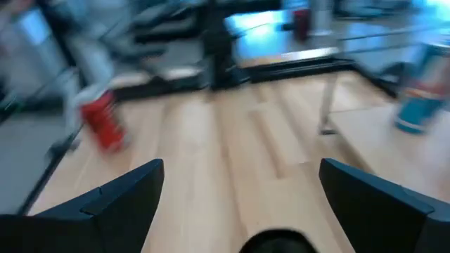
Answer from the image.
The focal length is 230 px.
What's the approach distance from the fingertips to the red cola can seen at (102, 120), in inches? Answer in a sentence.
Along the gripper's pointing direction, the red cola can seen at (102, 120) lies ahead of the fingertips by 11.3 inches.

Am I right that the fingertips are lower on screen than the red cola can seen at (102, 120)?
Yes.

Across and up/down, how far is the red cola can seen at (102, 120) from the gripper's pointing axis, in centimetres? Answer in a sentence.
Aligning the claw with the red cola can seen at (102, 120) in gripper coordinates takes 22.7 centimetres to the left and 7.4 centimetres down.

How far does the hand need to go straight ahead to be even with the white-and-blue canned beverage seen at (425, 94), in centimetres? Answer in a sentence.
Moving straight along its axis, the tool tip reaches the level of the white-and-blue canned beverage seen at (425, 94) after 21.2 centimetres.

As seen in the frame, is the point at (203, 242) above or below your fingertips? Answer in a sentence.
In the frame, the point at (203, 242) is below the fingertips.

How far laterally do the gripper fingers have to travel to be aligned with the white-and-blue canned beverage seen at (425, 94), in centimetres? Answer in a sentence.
Compared with the fingertips, the white-and-blue canned beverage seen at (425, 94) sits off to the side by 26.9 centimetres to the right.

